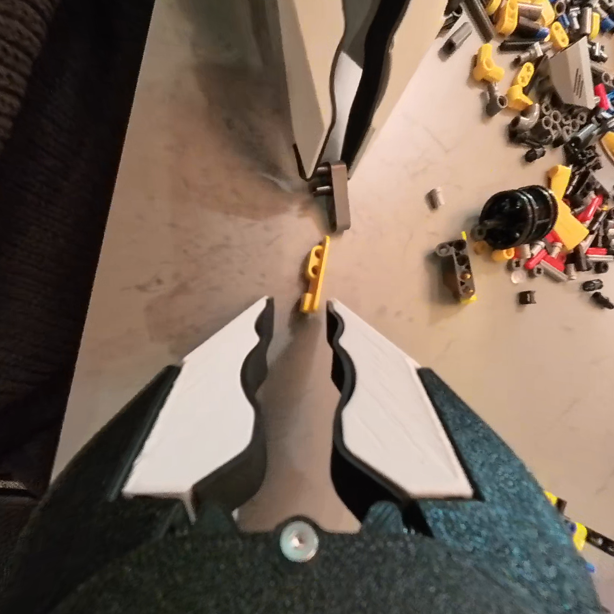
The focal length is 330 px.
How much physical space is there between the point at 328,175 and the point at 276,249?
4.3 cm

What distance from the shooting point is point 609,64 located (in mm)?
232

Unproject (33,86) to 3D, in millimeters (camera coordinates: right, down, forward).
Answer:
(-97, -77, 123)

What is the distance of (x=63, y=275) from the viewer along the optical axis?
13.8 centimetres

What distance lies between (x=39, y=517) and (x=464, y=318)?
19.4 centimetres

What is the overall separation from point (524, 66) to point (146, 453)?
0.27 m

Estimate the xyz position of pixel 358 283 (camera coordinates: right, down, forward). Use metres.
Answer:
(0.027, -0.011, 0.171)

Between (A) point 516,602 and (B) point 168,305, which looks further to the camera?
(B) point 168,305

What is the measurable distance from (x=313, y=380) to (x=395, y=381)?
0.251 ft

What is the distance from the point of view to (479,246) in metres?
0.19

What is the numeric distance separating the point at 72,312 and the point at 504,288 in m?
0.23

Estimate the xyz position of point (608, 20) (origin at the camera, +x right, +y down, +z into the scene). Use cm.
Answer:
(19.2, -18.0, 22.6)

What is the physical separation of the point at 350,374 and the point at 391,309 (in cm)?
8.8

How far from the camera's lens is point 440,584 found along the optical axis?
0.04m

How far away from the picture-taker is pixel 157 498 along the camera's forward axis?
0.194 feet

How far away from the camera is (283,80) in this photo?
0.17 m

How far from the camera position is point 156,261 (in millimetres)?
144

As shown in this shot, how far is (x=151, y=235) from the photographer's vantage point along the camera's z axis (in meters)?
0.14

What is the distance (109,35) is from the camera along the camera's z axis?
144 millimetres

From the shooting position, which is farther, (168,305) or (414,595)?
(168,305)
